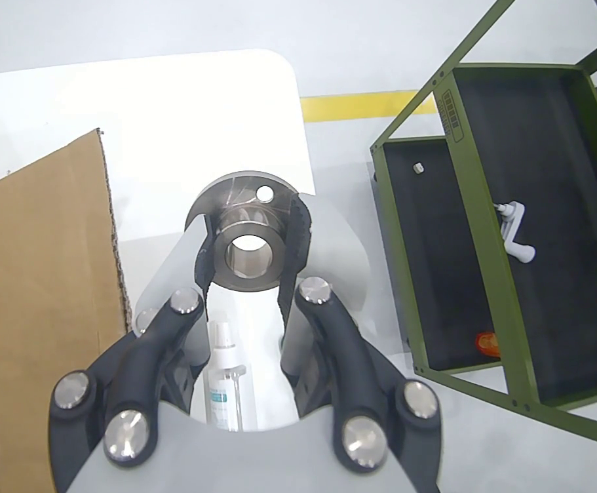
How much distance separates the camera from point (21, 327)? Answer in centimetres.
About 16.1 cm
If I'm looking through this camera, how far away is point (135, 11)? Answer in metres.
About 1.033 m
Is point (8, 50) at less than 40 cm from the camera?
No
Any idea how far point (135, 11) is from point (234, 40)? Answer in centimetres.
About 40.3 cm
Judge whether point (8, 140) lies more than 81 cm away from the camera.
No
